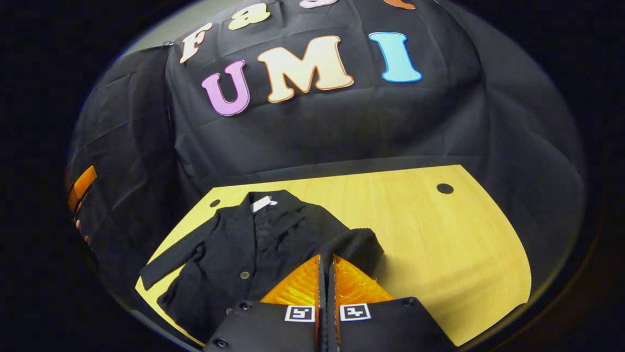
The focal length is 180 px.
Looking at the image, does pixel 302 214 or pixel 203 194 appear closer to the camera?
pixel 302 214

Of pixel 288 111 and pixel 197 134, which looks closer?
pixel 288 111

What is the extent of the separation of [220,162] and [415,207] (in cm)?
100.5

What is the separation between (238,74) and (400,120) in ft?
2.558

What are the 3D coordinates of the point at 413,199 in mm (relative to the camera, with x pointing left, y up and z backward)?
(-265, -64, -414)

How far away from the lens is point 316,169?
0.873 metres

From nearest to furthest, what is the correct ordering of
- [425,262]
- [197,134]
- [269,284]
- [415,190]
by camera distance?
[425,262] < [269,284] < [415,190] < [197,134]

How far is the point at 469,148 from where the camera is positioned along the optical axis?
2.067 feet

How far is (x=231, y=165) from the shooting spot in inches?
37.68

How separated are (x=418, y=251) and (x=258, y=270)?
0.334m

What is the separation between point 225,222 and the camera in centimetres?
53.1

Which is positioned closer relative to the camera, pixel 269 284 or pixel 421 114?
pixel 269 284

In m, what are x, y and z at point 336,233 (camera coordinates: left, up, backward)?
(-0.053, -0.145, -0.377)

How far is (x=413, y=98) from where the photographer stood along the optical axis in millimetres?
602

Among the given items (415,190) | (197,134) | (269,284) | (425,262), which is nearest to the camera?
(425,262)

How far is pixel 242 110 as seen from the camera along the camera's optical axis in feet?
2.555

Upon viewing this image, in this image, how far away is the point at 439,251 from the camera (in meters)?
0.249

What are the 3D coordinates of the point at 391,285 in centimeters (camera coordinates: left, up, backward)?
(-13.0, -20.2, -22.0)

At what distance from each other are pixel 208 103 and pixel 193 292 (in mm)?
972

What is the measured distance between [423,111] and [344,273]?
793 mm

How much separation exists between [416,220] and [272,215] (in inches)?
15.56

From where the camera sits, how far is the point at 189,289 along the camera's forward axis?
0.800 feet

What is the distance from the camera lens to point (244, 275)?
308 millimetres
